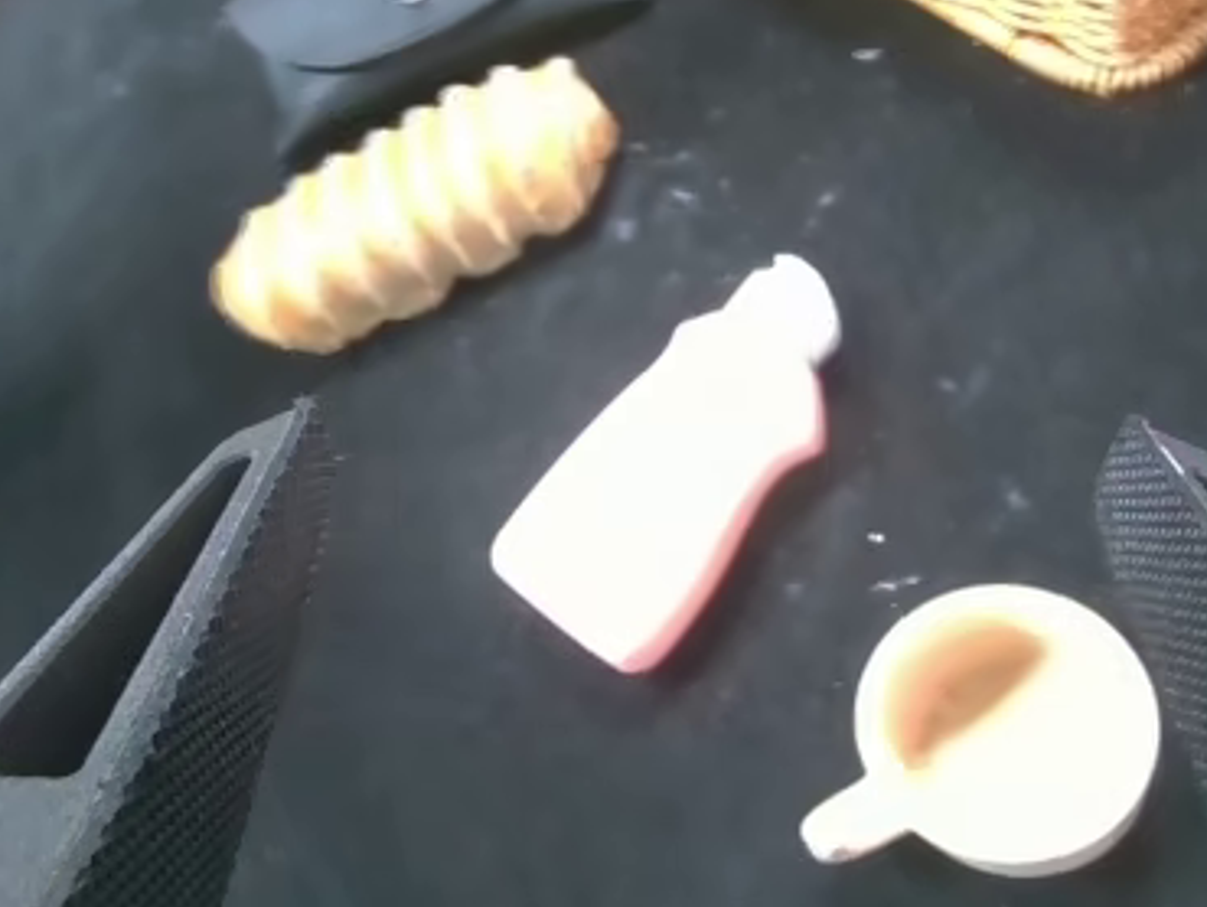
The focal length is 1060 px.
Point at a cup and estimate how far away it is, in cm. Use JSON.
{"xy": [1009, 699], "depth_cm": 23.7}
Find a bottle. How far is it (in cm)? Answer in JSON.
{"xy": [618, 539], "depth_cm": 27.1}
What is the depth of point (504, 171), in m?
0.336
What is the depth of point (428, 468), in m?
0.341
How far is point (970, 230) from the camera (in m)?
0.298
